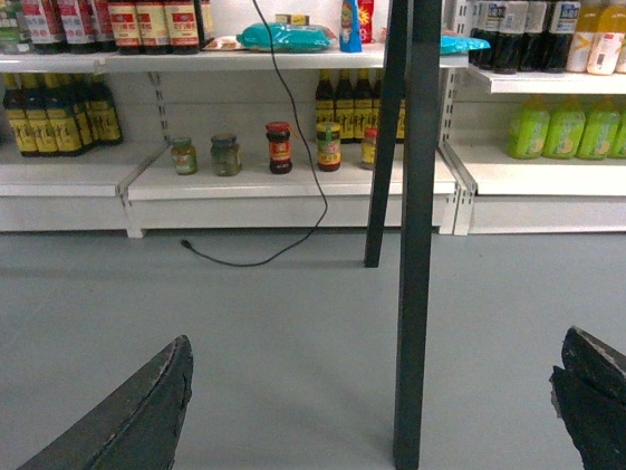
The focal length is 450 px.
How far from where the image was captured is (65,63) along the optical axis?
114.5 centimetres

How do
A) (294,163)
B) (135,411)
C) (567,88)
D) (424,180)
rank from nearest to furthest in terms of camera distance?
(135,411) → (424,180) → (567,88) → (294,163)

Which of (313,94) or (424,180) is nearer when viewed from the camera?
(424,180)

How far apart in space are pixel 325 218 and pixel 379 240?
234mm

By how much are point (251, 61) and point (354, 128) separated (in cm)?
46.6

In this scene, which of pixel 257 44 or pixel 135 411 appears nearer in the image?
pixel 135 411

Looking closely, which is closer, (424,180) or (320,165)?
(424,180)

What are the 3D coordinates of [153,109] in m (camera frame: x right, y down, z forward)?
(-0.538, -0.423, 1.536)

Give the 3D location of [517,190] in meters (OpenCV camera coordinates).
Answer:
(0.563, -0.124, 1.206)

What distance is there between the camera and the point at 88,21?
1212 millimetres

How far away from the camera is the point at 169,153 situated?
1.492 meters

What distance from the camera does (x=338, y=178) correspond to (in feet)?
4.143

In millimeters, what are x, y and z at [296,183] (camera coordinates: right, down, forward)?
(-45, -142, 1235)

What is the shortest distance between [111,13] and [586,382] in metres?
1.320

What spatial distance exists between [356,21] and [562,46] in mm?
574

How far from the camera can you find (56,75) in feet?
4.535

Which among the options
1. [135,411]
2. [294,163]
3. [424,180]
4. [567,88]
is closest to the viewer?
[135,411]

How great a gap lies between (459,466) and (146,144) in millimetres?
1361

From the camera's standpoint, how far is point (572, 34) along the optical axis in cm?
117.1

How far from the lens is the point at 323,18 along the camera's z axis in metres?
1.398

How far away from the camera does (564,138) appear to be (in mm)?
1327

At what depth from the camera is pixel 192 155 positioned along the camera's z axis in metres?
1.306

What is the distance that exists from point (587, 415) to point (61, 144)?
1.599 m
